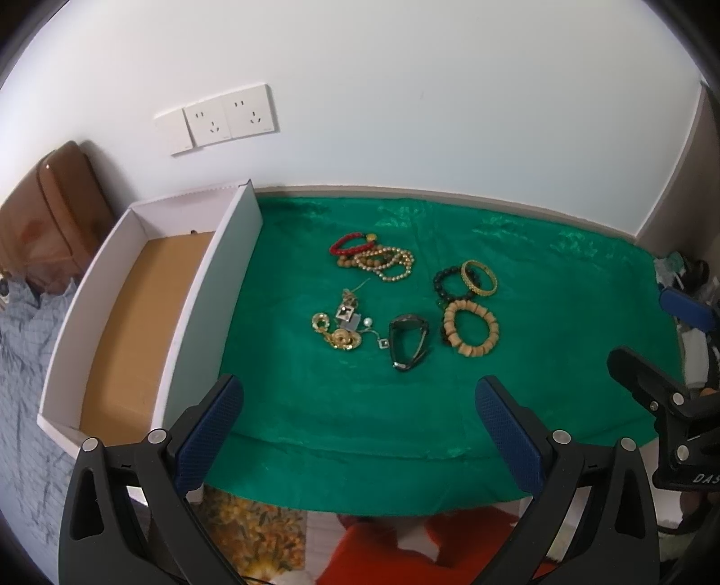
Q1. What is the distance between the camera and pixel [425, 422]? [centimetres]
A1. 30.0 cm

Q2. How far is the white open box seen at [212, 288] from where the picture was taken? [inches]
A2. 12.8 in

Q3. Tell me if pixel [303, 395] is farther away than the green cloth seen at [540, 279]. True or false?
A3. False

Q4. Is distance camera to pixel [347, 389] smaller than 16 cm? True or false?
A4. False

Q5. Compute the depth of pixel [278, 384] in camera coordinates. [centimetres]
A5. 32.9 cm

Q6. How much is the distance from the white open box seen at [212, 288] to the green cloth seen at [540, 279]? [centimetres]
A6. 52.1 cm

